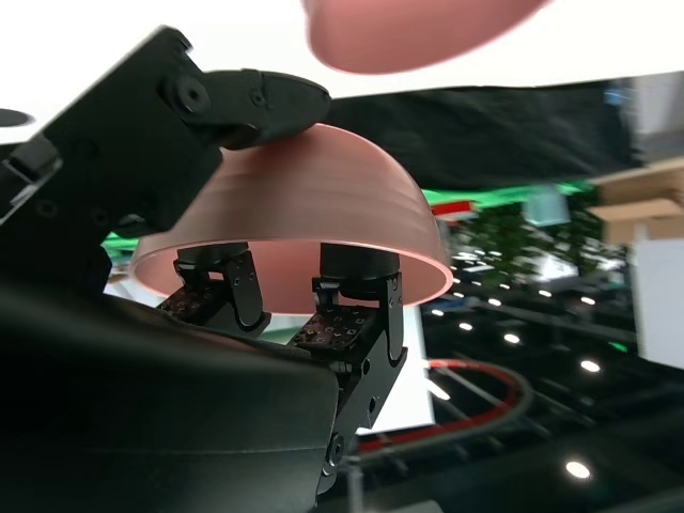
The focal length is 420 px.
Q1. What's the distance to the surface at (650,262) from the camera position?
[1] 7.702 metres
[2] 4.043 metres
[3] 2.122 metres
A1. 3

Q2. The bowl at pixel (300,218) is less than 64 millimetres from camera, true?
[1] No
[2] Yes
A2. 1

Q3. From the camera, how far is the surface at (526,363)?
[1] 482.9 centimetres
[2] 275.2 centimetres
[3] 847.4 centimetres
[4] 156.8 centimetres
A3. 1

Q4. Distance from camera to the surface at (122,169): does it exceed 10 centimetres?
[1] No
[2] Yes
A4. 1

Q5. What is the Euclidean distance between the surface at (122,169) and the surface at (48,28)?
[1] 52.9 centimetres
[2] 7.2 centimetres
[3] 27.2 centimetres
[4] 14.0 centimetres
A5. 3

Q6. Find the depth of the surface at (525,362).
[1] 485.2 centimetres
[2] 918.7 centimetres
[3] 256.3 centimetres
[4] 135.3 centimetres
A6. 1

